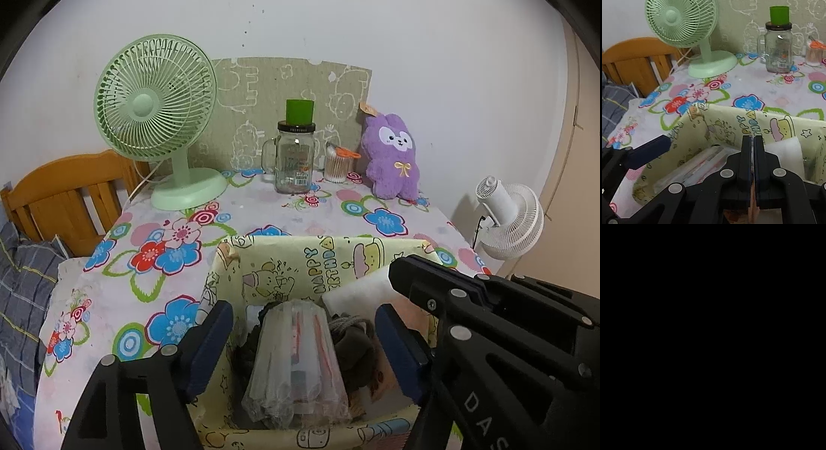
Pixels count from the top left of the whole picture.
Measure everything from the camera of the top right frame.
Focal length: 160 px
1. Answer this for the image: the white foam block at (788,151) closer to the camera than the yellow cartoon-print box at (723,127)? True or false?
true
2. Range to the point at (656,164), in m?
0.183 m
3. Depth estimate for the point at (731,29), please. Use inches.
21.2 in
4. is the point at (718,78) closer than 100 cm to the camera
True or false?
true
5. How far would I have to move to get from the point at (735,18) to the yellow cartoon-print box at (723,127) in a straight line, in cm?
44.4 cm
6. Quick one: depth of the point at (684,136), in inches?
8.8 in
